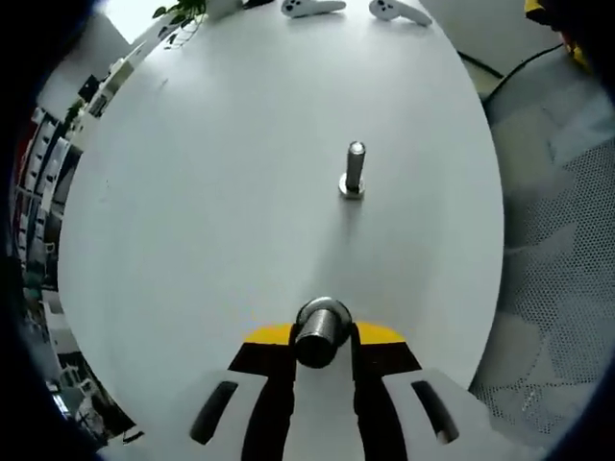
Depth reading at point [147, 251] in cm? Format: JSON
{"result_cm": 17.0}
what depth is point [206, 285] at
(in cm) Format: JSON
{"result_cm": 15.7}
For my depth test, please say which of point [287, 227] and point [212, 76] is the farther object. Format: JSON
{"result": "point [212, 76]"}
